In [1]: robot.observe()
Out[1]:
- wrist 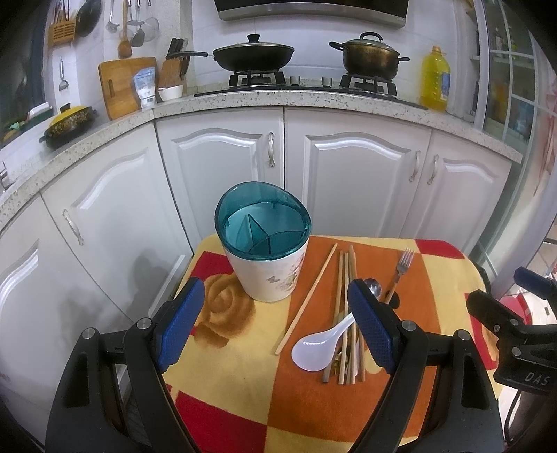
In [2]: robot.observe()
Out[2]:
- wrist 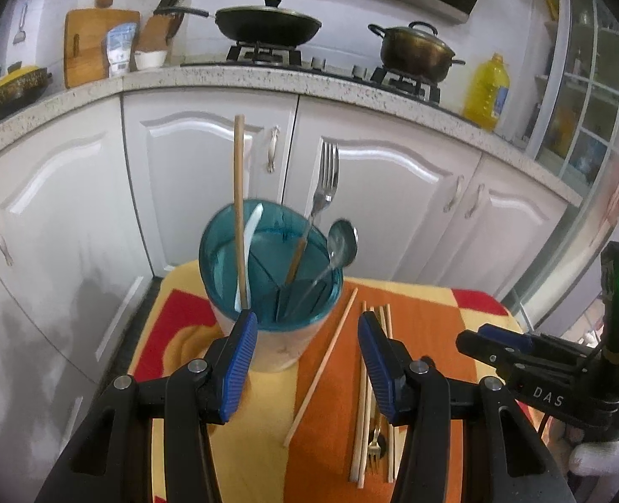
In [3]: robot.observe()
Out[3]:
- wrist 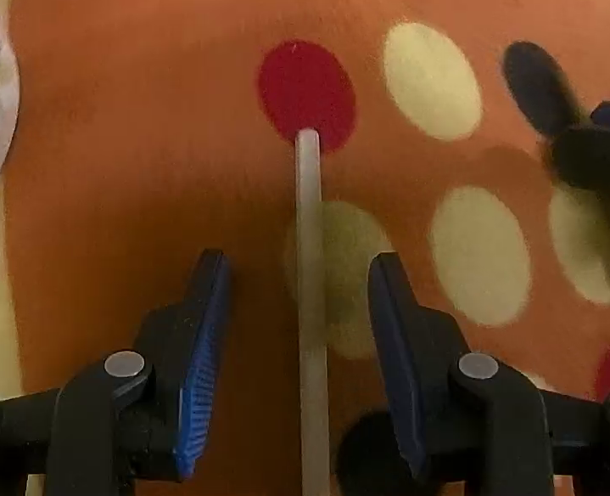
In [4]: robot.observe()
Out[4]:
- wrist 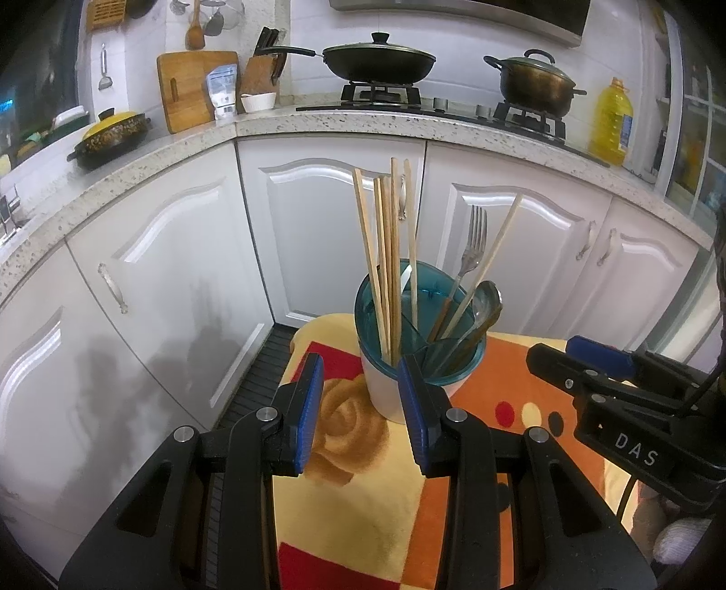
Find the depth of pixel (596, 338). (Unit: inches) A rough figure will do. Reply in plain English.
The z-distance from the camera to pixel (596, 338) is 26 in.
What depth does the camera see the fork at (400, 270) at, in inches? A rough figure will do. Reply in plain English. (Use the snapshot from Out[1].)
The distance from the camera to the fork at (400, 270) comes out to 14 in.
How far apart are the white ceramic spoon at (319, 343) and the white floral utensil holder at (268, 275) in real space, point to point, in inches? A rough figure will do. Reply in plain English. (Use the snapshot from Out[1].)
A straight line from the white ceramic spoon at (319, 343) to the white floral utensil holder at (268, 275) would be 5 in long.
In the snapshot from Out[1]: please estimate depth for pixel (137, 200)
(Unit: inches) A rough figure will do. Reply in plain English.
The range from the camera to pixel (137, 200) is 23 in.
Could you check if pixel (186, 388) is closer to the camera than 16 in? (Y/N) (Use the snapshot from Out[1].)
Y
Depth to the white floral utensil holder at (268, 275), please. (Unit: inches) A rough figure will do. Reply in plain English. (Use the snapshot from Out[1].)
The distance from the camera to the white floral utensil holder at (268, 275) is 10 in.
